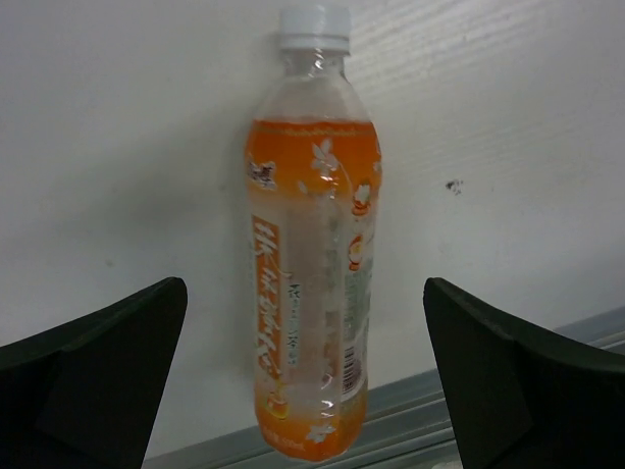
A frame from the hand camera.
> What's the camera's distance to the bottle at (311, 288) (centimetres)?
~18.6cm
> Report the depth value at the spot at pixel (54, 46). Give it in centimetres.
~20.9cm
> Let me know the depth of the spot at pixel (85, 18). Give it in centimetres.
~20.5cm
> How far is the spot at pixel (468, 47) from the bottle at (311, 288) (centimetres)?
~14.8cm
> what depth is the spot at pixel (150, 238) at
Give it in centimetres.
~24.2cm
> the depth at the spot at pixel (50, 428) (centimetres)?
~7.6cm
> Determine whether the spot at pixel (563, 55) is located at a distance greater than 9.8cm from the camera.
yes
